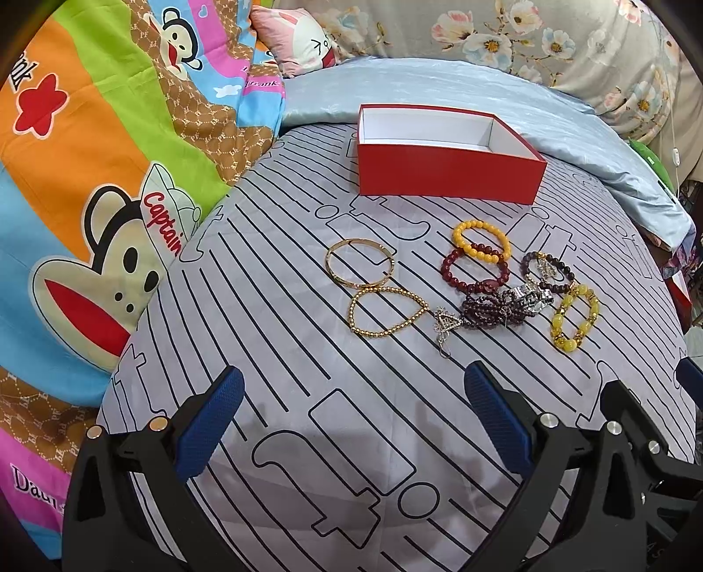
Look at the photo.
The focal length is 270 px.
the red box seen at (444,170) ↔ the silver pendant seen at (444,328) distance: 0.17 m
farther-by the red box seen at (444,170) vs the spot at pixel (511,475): 0.14 m
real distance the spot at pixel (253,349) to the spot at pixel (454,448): 0.16 m
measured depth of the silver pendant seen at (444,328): 0.19 m
